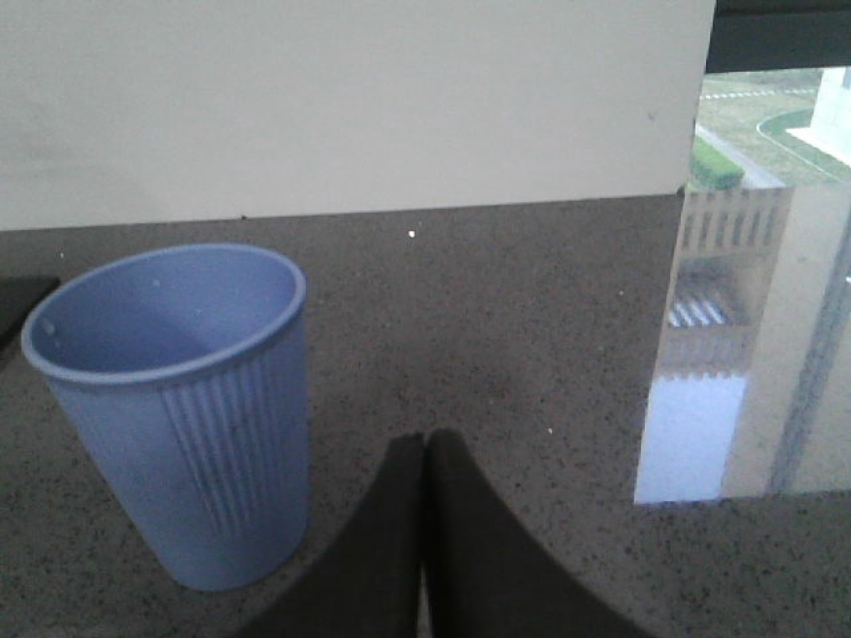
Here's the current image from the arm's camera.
### Report the longest visible dimension of the pale blue cup.
roughly 11.7 cm

### How broad is the pale blue cup?
roughly 7.2 cm

